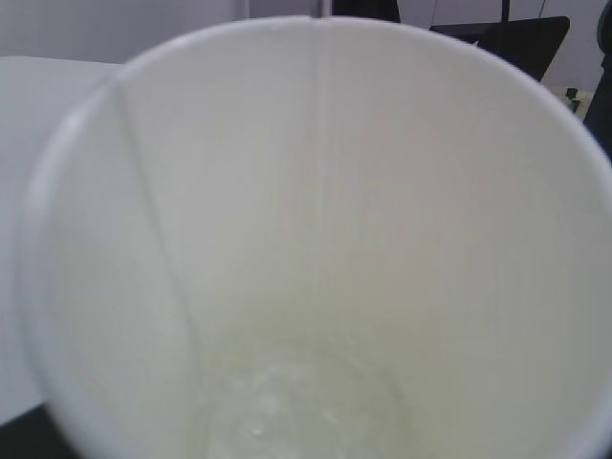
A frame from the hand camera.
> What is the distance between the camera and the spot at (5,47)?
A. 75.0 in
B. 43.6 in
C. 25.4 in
C
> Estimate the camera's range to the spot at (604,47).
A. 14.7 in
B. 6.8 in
A
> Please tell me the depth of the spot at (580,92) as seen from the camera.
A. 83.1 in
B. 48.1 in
A
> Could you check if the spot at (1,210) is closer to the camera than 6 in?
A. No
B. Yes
A
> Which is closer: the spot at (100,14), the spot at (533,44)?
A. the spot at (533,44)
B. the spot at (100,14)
B
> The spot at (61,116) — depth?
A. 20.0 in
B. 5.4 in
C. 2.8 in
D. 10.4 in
A
